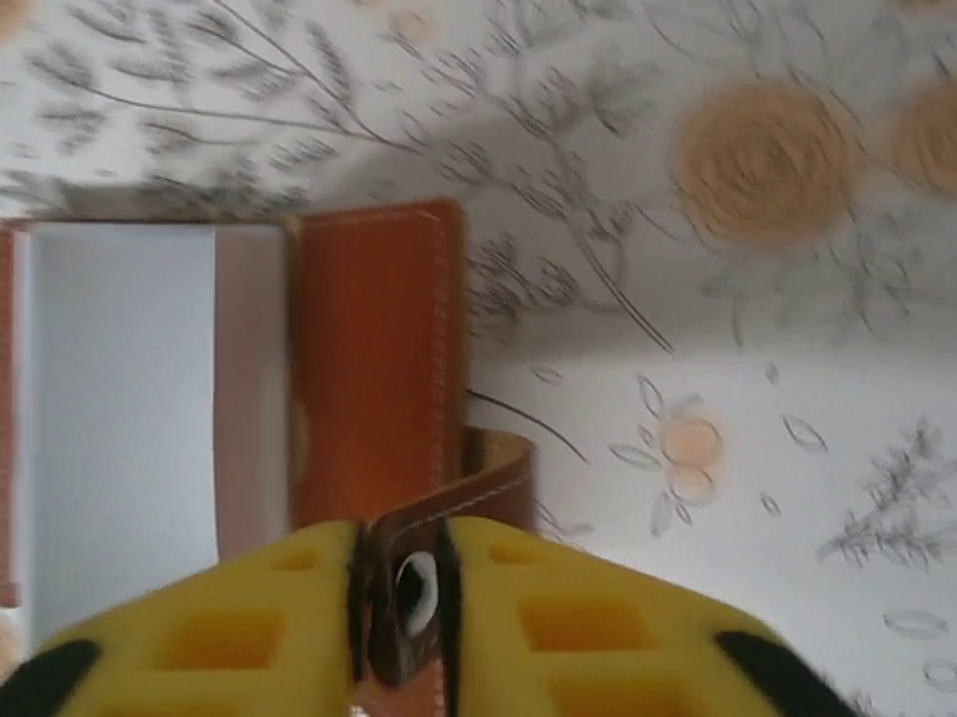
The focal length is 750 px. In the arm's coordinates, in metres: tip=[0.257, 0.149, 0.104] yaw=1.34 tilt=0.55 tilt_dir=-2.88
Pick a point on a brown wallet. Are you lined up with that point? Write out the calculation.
Brown wallet: at (373, 341)
Going straight down, the gripper lands at: (403, 552)
Gap right in the image ≈ -0.021 m
Gap up in the image ≈ 0.023 m
Image right, in the arm's axes = (cos(yaw), sin(yaw)) = (cos(1.34), sin(1.34)) = (0.229, 0.973)
Image up, in the arm's axes = (-sin(yaw), cos(yaw)) = (-0.973, 0.229)
Move = gap right × image right + gap up × image up = -0.021 × (0.229, 0.973) + 0.023 × (-0.973, 0.229) = (-0.027, -0.015) m
New position = tip + move = (0.257, 0.149) + (-0.027, -0.015) = (0.230, 0.134) m
Length of the move = √((-0.027)² + (-0.015)²) = 0.031 m
Lined up (within 0.02 m)? 0.031 ≥ 0.02, so no
